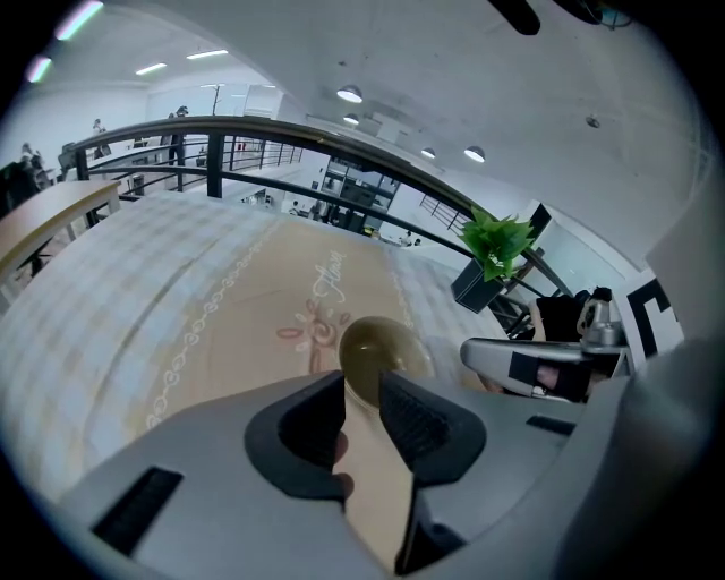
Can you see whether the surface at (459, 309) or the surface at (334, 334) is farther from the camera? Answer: the surface at (459, 309)
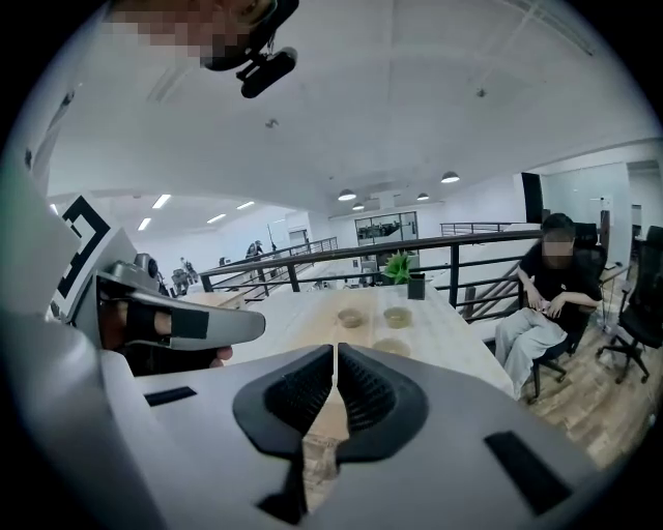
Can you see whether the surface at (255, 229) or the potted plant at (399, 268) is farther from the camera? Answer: the surface at (255, 229)
